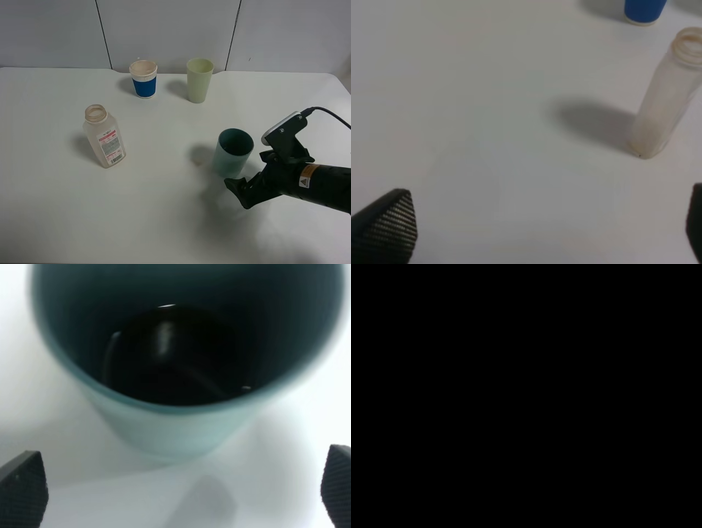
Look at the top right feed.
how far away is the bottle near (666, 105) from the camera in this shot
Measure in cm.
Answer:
about 31.6 cm
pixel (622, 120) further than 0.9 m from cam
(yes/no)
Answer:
no
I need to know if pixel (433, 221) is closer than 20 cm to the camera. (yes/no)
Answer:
no
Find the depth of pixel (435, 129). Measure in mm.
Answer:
about 415 mm
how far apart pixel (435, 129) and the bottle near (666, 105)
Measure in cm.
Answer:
about 26.5 cm
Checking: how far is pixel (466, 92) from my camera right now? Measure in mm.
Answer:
about 454 mm
